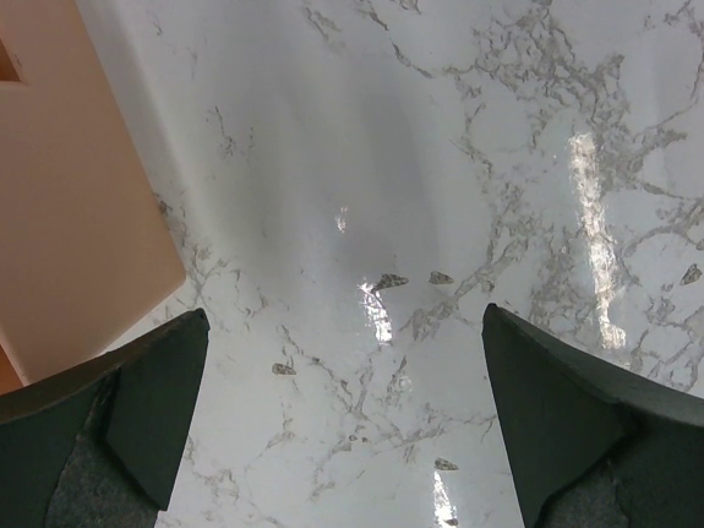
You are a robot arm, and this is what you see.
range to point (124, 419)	0.095 m.
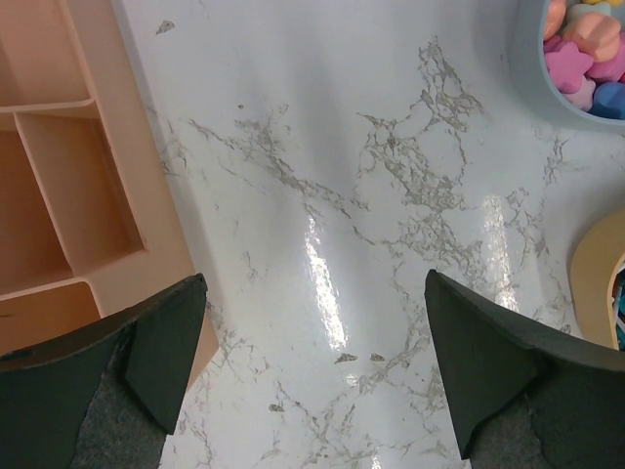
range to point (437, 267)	0.232 m.
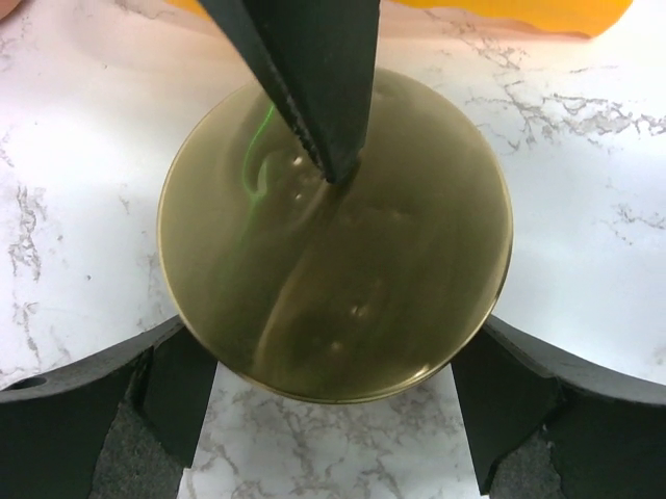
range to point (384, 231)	0.095 m.
